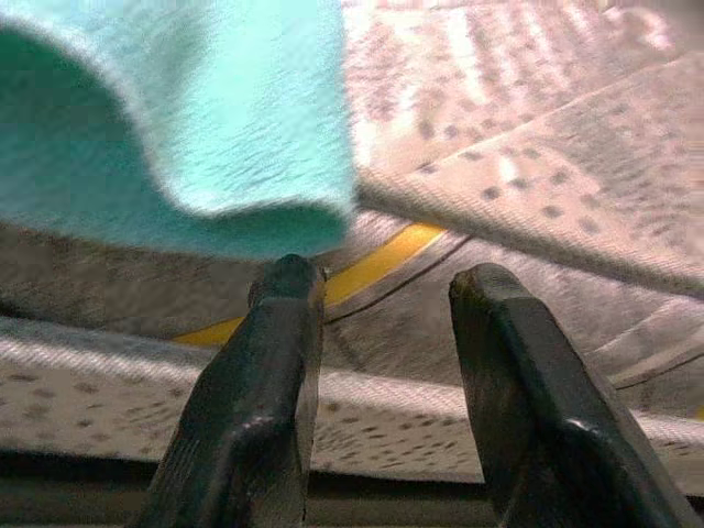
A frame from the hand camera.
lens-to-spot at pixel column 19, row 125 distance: 7 centimeters
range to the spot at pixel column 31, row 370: 13 centimeters
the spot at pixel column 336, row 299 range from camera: 13 centimeters
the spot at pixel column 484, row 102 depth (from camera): 18 centimeters
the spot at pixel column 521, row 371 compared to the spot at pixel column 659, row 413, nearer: The spot at pixel column 521, row 371
